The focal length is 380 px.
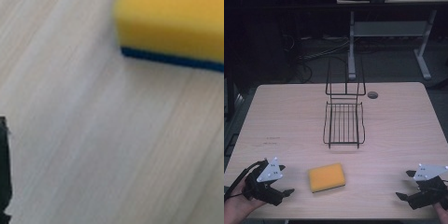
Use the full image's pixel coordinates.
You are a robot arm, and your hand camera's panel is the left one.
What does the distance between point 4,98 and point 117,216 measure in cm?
8.1

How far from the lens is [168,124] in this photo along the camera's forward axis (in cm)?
17.3

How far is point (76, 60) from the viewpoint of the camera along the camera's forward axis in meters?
0.193

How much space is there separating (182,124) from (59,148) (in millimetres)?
58

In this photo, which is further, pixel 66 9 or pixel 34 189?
pixel 66 9

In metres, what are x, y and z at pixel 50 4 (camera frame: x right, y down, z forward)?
(-0.033, -0.058, 0.208)

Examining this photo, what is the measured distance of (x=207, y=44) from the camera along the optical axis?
0.519 feet

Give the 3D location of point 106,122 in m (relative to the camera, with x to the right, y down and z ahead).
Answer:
(-0.002, 0.005, 0.178)

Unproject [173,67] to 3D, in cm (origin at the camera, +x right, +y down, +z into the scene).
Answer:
(2.9, -2.1, 18.3)

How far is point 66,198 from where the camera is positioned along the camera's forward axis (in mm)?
168

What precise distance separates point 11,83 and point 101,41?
0.050 m

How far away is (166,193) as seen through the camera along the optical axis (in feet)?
0.533

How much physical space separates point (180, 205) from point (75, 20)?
10.8 centimetres

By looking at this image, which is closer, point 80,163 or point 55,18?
point 80,163

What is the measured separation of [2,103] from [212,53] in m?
0.103

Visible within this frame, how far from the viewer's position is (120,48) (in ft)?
0.595

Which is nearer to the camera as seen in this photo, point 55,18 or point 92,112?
point 92,112

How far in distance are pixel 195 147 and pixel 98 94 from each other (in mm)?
52

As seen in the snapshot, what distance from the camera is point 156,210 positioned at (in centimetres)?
16.0

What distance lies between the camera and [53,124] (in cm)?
18.2

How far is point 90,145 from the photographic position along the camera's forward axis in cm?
17.5
